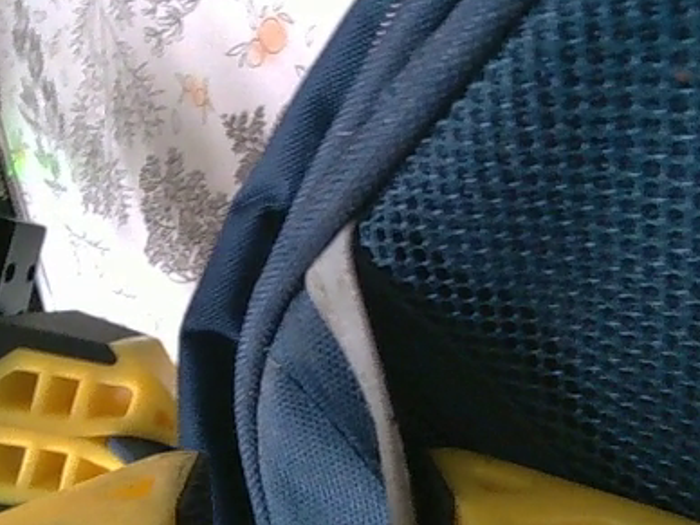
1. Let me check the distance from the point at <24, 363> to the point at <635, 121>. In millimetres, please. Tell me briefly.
Just about 159 millimetres.
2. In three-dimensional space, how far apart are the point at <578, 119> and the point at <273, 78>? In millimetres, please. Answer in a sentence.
I get 177 millimetres.
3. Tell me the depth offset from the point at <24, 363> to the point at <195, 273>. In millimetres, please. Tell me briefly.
99 millimetres behind.
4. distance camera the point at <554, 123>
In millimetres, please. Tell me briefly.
About 75 millimetres from the camera.
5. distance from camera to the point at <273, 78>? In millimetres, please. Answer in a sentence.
The depth is 238 millimetres.
